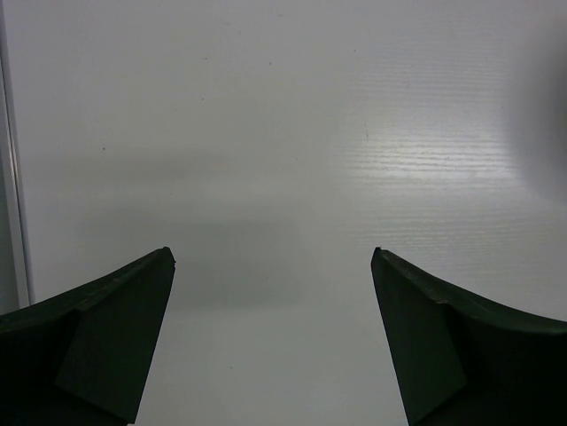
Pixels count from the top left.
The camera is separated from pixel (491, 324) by 7 centimeters.
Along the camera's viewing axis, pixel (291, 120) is 27 centimeters out.
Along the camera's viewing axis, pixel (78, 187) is 29 centimeters out.
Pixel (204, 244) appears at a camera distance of 29 centimeters.
